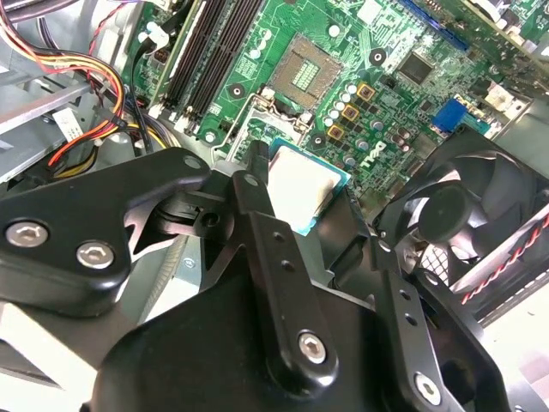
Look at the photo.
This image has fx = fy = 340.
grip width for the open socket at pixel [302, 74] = 41 millimeters
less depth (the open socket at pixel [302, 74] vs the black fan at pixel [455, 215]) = the black fan
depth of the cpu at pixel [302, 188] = 153 millimeters
